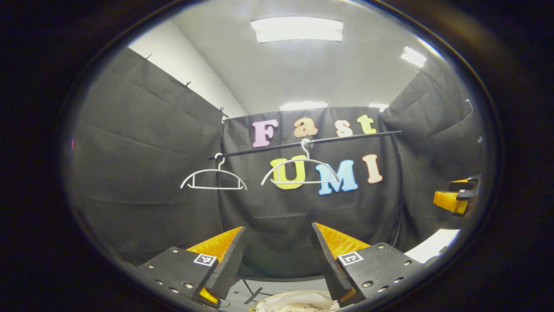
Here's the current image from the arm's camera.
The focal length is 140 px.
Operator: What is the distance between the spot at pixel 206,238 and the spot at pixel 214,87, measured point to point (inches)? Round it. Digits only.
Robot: 103
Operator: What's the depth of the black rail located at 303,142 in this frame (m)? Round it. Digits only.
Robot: 0.59
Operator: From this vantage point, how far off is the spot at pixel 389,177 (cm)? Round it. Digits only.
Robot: 107
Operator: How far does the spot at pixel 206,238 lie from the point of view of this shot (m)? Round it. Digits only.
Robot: 0.87
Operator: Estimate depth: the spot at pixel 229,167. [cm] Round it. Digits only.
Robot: 139
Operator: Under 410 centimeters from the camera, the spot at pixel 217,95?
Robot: Yes
